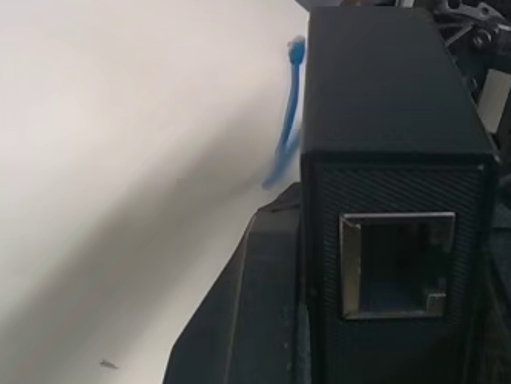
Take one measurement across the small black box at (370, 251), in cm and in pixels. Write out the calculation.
Real span ≈ 2.0 cm
Opposite edges: (306, 251), (479, 251)
Span in the image = 479 - 306 = 173 px
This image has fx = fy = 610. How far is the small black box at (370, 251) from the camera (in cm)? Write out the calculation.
Depth = focal length * real span / span in the image = 610 * 2.0 / 173 = 7.1 cm
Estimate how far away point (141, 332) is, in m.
0.24
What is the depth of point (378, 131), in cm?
7.0
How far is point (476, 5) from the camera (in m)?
0.17
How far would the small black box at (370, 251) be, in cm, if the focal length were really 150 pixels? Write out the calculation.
Depth = focal length * real span / span in the image = 150 * 2.0 / 173 = 1.7 cm
